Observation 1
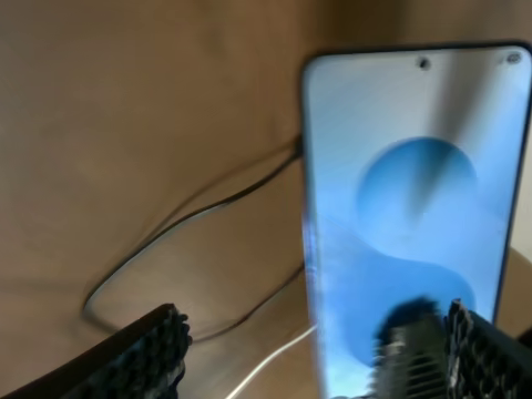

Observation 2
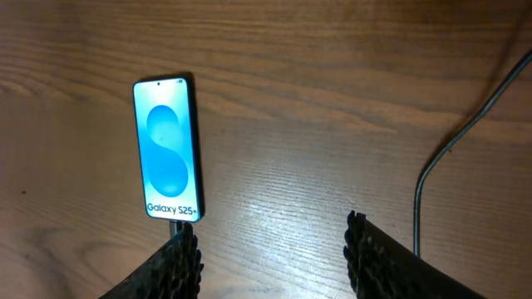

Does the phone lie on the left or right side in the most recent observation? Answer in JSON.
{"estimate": "left"}
